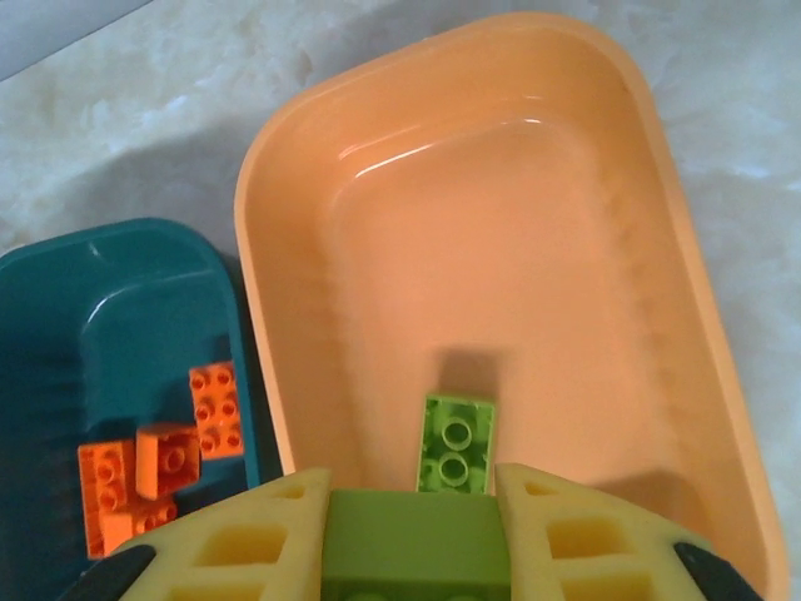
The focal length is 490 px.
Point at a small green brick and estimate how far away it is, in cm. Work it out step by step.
Location: (457, 428)
Edge pixels: (422, 442), (490, 448)
Size in pixels = √((490 − 422)² + (448 − 442)²) = 68 px
True size ≈ 3.1 cm
Distance = focal length × true size / size in pixels = 490 × 3.1 / 68 = 22.3 cm
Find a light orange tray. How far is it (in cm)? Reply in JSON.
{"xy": [463, 218], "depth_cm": 24.3}
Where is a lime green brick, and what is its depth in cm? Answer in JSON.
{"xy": [396, 545], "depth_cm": 7.0}
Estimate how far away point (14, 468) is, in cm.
25.9
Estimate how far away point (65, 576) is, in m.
0.273
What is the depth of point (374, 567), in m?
0.068
